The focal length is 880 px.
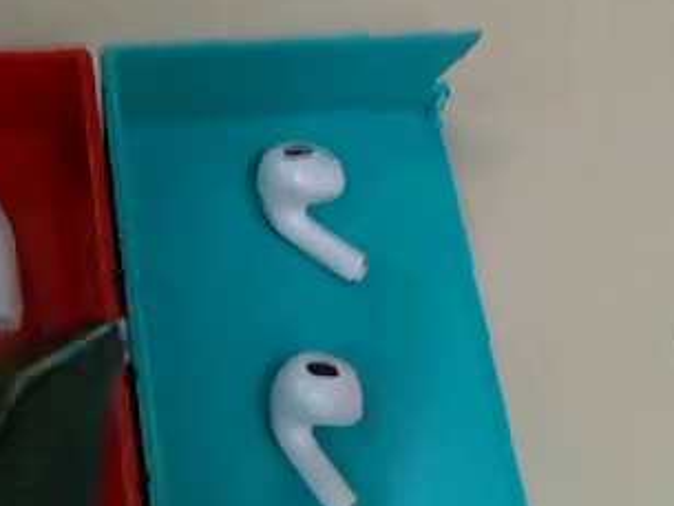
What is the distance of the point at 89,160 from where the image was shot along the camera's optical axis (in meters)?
0.19

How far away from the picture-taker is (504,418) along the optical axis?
0.706ft

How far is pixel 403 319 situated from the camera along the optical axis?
21.4 centimetres

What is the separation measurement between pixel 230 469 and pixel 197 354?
2.7 cm

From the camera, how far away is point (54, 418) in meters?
0.08

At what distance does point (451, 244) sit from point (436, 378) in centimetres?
3.5

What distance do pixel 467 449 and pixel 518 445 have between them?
0.046 ft

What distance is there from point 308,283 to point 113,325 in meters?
0.11

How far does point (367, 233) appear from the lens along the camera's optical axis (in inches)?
8.54

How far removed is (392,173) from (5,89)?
93 mm

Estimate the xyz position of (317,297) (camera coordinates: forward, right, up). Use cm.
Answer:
(21.0, -0.5, -1.0)

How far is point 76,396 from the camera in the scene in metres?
0.09

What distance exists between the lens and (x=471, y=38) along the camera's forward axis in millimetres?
203

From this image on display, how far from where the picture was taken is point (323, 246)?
8.16 inches

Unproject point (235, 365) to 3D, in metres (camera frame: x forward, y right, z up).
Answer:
(0.201, -0.023, -0.026)

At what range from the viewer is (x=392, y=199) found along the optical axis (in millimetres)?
220

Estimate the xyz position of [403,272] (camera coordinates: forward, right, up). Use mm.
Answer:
(217, 17, -5)

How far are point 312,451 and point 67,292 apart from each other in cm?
6.5
